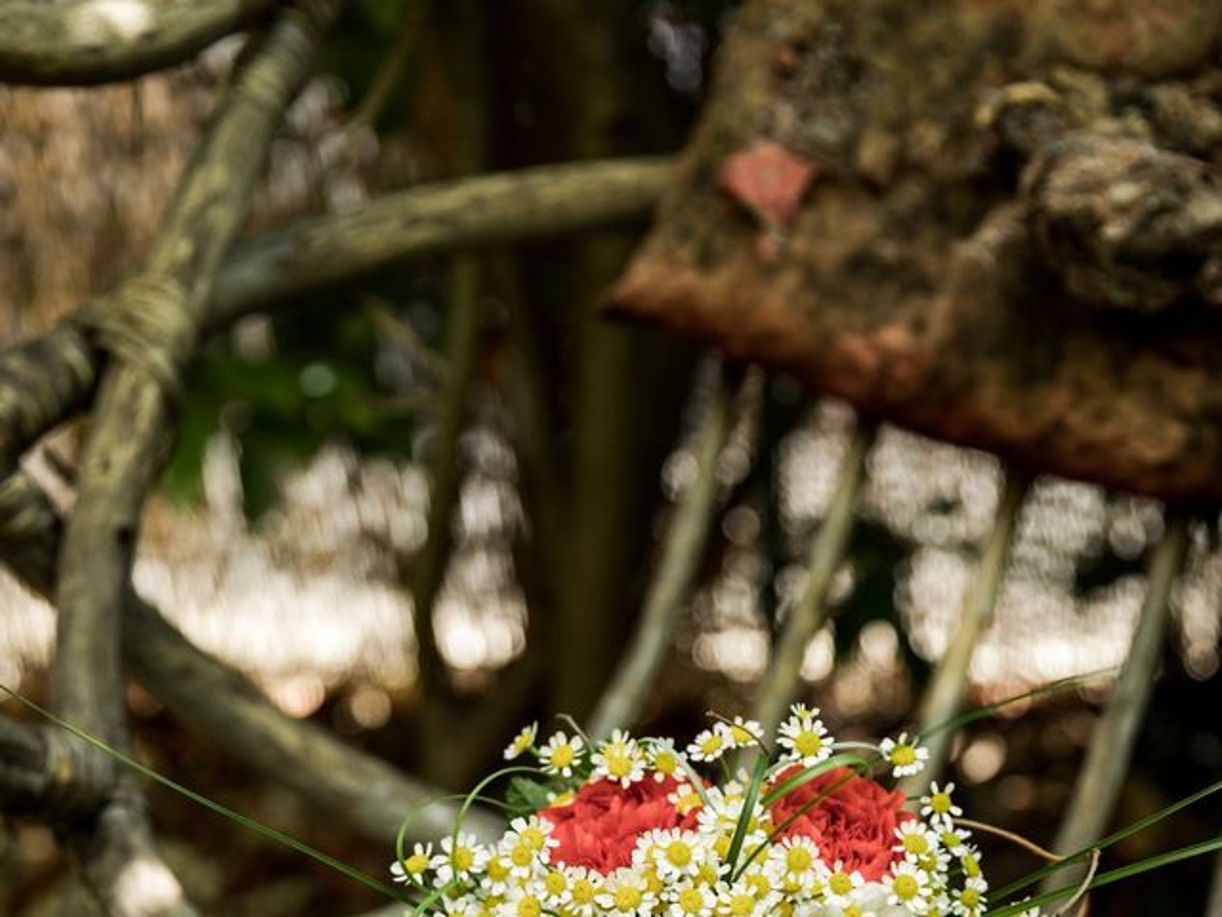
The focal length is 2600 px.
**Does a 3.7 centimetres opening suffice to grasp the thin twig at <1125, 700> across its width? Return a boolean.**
true

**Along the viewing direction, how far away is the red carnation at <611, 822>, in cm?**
In camera coordinates, the red carnation at <611, 822> has a depth of 97.9 centimetres.

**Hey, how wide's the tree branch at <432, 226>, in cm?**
The tree branch at <432, 226> measures 3.6 centimetres across.

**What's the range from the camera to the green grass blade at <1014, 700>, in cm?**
The green grass blade at <1014, 700> is at a depth of 104.6 centimetres.

